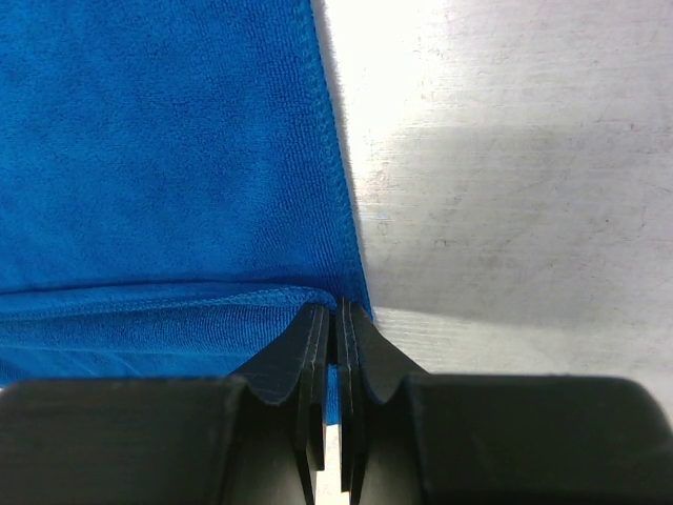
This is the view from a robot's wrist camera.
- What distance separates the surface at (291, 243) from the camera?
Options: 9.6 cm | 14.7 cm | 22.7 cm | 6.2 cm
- 14.7 cm
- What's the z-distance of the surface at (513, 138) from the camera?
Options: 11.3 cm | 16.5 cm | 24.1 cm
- 11.3 cm
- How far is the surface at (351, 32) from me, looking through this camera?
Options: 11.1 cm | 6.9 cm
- 11.1 cm
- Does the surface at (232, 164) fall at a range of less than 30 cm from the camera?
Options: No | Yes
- Yes
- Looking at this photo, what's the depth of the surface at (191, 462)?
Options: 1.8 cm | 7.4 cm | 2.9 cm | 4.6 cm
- 2.9 cm
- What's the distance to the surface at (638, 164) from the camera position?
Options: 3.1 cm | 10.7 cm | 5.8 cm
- 10.7 cm
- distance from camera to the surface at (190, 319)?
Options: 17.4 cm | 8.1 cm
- 17.4 cm
